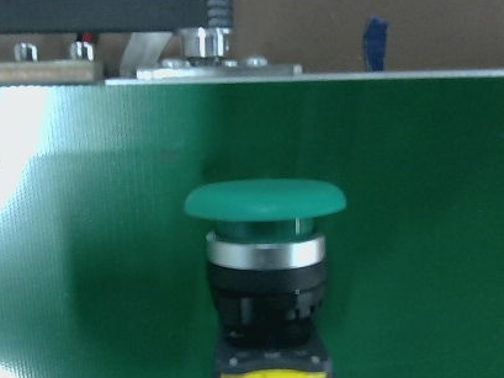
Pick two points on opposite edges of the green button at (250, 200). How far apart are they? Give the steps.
Physical size ≈ 4.0 cm
Endpoints: (186, 200), (345, 200)
Size in pixels = 345 - 186 = 159 px
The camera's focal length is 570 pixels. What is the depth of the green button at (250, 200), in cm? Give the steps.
Depth = focal length · physical size / size in pixels = 570 · 4.0 / 159 = 14.3 cm
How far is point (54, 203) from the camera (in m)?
0.161
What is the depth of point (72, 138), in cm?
15.6
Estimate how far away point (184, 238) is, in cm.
16.8
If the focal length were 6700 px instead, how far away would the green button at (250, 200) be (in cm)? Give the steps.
Depth = focal length · physical size / size in pixels = 6700 · 4.0 / 159 = 168.6 cm
